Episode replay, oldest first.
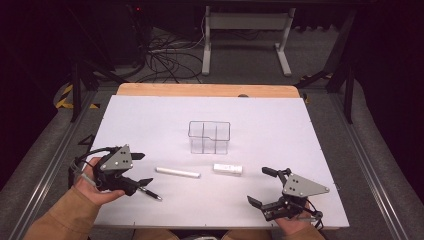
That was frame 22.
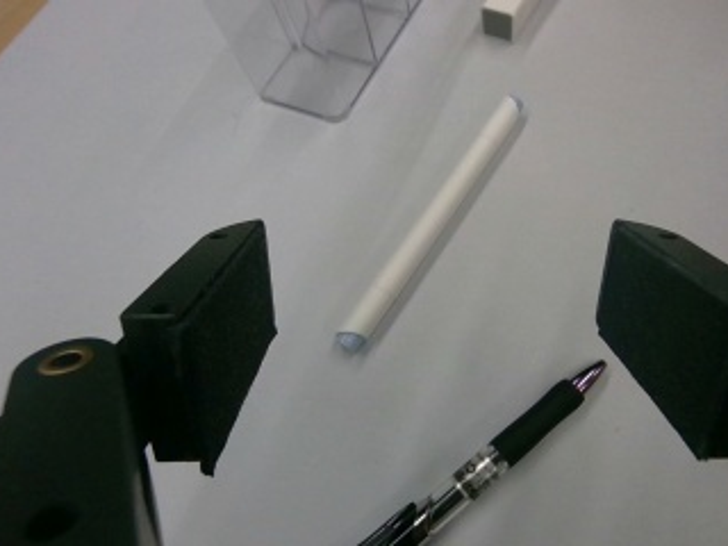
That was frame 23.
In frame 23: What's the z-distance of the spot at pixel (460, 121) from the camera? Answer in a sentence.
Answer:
The spot at pixel (460, 121) appears at a camera distance of 25.5 centimeters.
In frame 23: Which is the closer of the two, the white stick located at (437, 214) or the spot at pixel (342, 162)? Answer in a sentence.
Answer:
Between the spot at pixel (342, 162) and the white stick located at (437, 214), the nearer to the camera turns out to be the white stick located at (437, 214).
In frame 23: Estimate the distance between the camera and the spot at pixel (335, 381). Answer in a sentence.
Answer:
Seen from the camera, the spot at pixel (335, 381) lies at a depth of 21.8 centimeters.
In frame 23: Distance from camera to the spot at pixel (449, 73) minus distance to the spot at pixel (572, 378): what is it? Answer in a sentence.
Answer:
The difference in camera distance, the spot at pixel (449, 73) minus the spot at pixel (572, 378), is 7.9 centimeters.
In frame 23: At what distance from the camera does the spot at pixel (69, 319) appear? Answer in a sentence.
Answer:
From the lens, the spot at pixel (69, 319) is about 26.8 centimeters away.
